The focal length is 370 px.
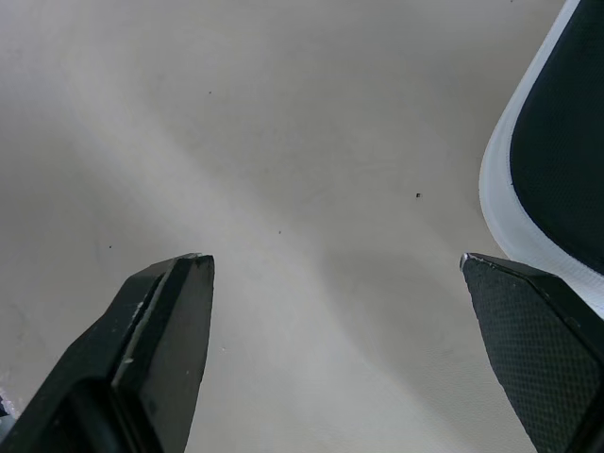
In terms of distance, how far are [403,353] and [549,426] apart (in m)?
0.059

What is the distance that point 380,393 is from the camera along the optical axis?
0.124 meters

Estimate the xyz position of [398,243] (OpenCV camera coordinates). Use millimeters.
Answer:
(35, 5, 133)

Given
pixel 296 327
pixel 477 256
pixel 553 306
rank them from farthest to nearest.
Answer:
pixel 296 327, pixel 477 256, pixel 553 306

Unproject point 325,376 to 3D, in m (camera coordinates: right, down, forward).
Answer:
(0.008, 0.051, 0.129)

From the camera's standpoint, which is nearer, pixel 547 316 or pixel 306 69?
pixel 547 316

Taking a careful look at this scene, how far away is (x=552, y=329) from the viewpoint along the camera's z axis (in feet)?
0.212

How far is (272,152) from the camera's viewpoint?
15.5 cm

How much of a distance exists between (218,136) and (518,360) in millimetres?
138

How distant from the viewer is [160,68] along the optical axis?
0.593 ft

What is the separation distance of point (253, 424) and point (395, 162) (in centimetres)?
10.9

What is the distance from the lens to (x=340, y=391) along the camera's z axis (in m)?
0.127

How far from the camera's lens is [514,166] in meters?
0.108

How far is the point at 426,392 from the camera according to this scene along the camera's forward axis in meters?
0.120

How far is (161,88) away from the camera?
0.177 metres

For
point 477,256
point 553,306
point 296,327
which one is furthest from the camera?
point 296,327

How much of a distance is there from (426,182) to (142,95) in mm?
139

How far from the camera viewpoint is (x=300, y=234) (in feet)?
0.469

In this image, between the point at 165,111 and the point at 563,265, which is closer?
the point at 563,265

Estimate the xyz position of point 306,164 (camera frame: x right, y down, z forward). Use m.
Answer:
(0.001, -0.026, 0.151)

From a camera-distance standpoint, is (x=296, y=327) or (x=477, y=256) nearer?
(x=477, y=256)

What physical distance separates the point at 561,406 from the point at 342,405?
0.249ft
